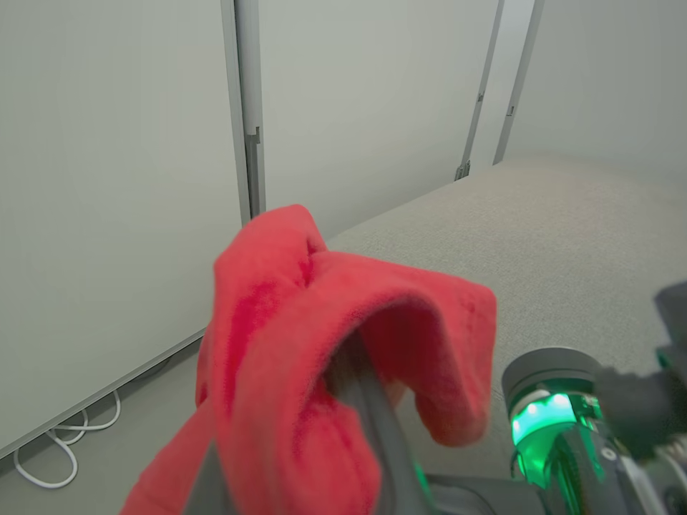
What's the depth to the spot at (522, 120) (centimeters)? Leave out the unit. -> 129.3
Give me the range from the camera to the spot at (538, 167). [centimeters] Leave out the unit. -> 102.5
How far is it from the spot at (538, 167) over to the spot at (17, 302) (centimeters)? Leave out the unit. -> 121.9
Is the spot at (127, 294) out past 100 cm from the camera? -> No
